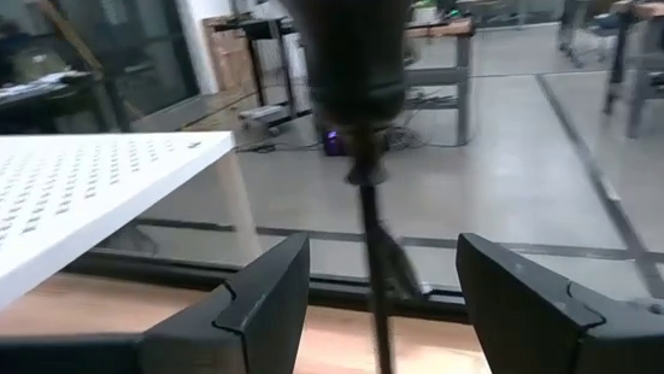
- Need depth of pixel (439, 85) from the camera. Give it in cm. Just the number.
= 264.3
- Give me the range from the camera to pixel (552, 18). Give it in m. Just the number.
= 4.474
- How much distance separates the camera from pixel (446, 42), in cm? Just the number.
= 277.6
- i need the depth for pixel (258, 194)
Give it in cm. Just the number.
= 248.9
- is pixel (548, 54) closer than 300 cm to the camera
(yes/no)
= No.
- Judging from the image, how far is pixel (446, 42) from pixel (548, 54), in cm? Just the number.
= 257.2
